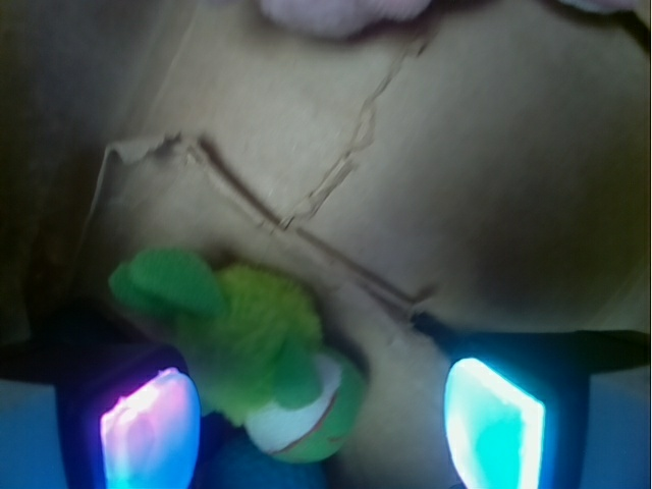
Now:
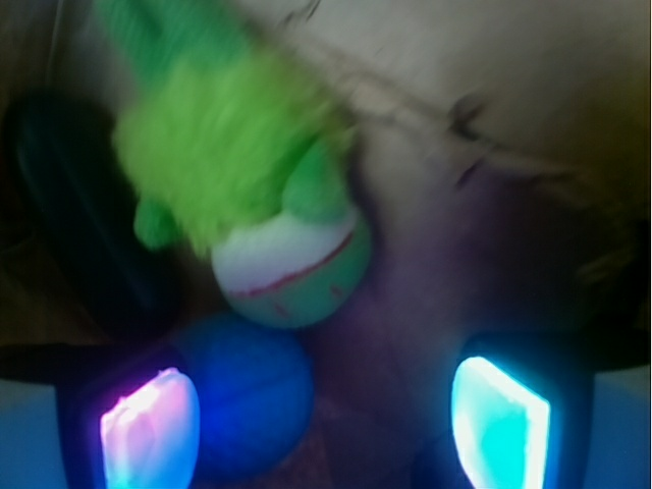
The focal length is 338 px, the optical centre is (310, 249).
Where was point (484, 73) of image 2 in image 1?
[439, 274]
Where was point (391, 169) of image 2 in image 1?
[364, 332]
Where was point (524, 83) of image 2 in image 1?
[468, 284]
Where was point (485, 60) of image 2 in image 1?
[441, 265]
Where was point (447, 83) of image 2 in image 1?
[412, 276]
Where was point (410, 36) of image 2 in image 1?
[387, 239]
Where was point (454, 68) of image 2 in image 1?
[418, 267]
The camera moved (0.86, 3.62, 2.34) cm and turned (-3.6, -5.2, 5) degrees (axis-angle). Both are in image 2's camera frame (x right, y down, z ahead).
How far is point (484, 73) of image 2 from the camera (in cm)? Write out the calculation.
In image 1: (439, 274)
Lens distortion: too large to triangulate
Depth by eye ≈ 7.1 cm
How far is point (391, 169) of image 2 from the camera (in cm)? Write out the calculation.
In image 1: (364, 332)
Lens distortion: small
Corrected for the turn = (364, 332) rotated by (3.6, 5.2, -5) degrees = (401, 305)
Shift in y = 305 - 169 = 136 px
Pixels from centre = 305 - 249 = 56 px
Depth = (focal length * move down - pixels from centre * move ahead) / shift = (338 * 3.62 - 56 * 2.34) / 136 = (1223.56 - 131.04) / 136 = 1092.52 / 136 = 8.0 cm
